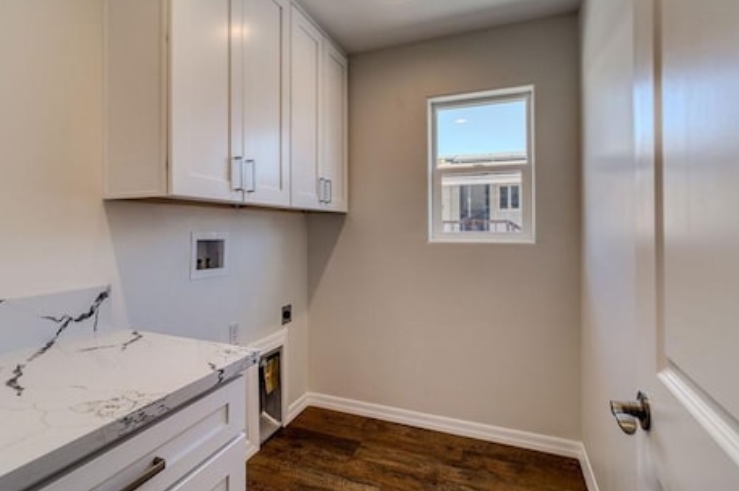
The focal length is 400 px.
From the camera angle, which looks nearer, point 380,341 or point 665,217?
point 665,217

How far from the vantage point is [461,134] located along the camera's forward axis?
8.33 feet

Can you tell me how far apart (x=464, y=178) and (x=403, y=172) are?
38 cm

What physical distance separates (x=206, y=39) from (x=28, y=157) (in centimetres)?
72

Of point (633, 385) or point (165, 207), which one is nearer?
point (633, 385)

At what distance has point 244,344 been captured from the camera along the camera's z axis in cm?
210

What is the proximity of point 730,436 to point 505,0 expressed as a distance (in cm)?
218

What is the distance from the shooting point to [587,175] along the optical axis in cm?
201

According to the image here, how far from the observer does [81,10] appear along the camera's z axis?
1.25m

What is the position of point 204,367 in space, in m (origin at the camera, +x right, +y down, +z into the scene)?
(-0.44, 0.32, 1.03)

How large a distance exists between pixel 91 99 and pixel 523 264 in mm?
2239

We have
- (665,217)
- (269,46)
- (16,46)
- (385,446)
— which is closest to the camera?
(665,217)

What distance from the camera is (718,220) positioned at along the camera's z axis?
0.52m

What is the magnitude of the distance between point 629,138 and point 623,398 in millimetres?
845

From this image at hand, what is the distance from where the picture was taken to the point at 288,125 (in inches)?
76.0

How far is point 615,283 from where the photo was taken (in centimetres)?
153

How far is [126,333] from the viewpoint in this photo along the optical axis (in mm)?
1344

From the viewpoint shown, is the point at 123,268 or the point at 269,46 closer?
the point at 123,268

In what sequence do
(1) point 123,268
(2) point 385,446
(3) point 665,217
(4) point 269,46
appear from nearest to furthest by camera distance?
(3) point 665,217, (1) point 123,268, (4) point 269,46, (2) point 385,446

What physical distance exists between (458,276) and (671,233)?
1831 mm

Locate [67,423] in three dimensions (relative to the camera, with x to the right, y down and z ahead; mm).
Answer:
(-575, 337, 714)

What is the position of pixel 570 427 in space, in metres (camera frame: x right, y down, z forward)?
(1.08, 0.99, 2.35)

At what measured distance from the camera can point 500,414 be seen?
2.46 meters
